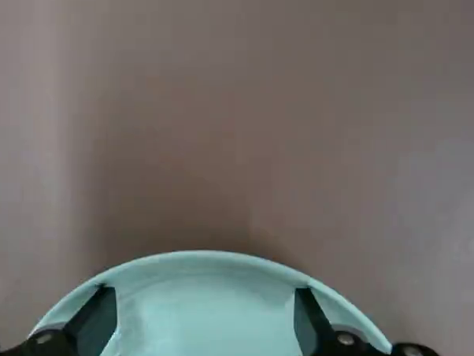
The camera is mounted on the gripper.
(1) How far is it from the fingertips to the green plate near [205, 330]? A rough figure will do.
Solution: 2 cm
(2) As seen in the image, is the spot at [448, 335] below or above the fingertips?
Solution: below
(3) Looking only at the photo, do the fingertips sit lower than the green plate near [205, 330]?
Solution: no
